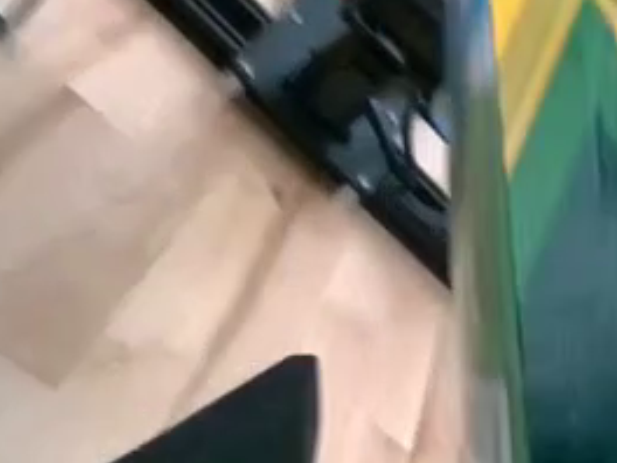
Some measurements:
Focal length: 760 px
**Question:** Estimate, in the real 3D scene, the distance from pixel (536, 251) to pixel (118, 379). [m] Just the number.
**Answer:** 0.292

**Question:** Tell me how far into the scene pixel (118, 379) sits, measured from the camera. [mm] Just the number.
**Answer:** 346

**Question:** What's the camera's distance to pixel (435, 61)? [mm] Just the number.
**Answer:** 477

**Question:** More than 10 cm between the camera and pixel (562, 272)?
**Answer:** No.

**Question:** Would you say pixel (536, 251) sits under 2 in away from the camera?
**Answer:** No.

